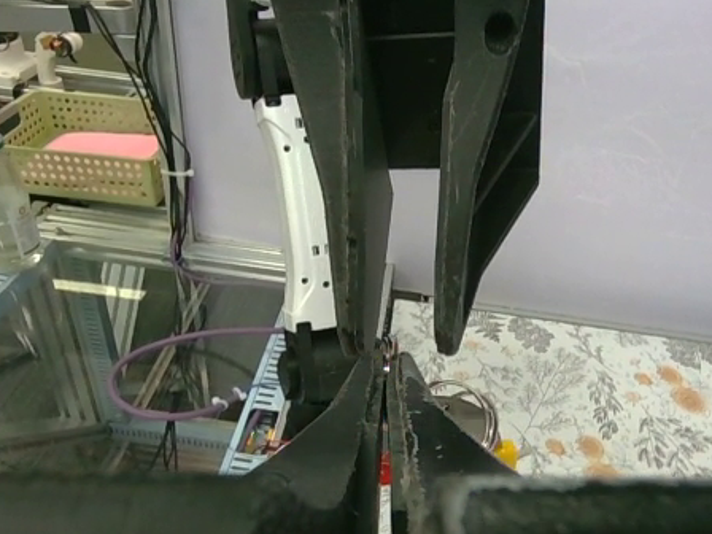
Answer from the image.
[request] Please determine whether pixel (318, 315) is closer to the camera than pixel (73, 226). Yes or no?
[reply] yes
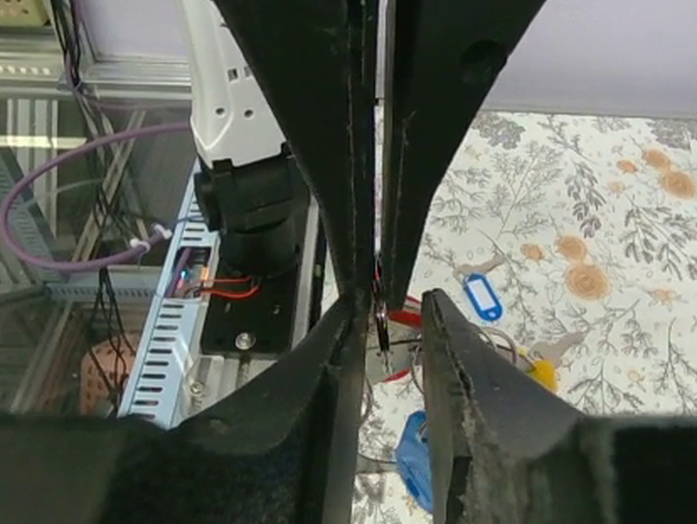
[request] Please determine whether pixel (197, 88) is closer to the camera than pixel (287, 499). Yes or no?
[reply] no
